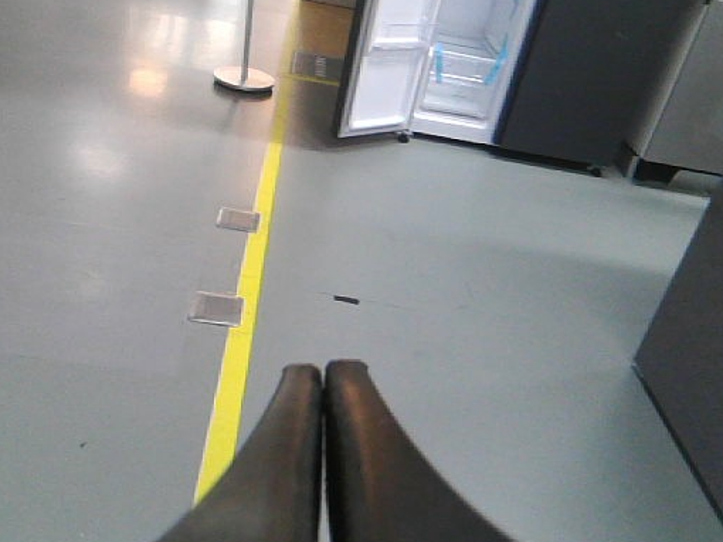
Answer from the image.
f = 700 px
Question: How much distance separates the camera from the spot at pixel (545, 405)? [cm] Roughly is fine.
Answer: 159 cm

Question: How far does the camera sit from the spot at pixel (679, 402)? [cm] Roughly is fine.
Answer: 161 cm

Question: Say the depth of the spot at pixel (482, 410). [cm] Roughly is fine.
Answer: 154 cm

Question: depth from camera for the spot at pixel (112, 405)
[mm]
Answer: 1328 mm

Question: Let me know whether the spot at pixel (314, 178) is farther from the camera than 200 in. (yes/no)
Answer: No

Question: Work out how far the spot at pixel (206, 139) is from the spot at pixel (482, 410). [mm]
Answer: 1455 mm

